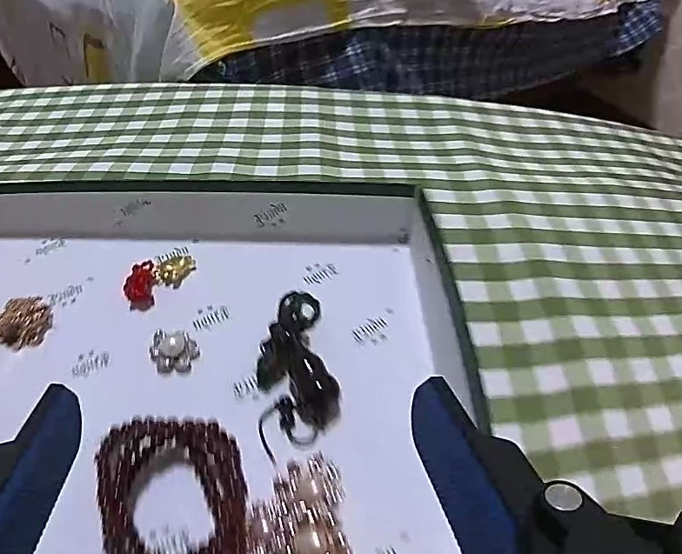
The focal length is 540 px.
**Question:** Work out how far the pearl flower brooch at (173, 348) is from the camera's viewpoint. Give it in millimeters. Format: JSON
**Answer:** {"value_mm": 220}

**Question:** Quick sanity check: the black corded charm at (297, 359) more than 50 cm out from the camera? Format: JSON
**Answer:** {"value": false}

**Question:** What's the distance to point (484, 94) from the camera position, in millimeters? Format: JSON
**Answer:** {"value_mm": 884}

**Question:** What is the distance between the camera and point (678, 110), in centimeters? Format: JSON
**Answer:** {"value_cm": 134.4}

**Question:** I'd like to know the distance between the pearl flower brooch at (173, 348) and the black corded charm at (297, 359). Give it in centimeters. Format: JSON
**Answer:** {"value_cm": 5.5}

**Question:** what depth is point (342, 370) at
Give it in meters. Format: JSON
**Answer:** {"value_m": 0.227}

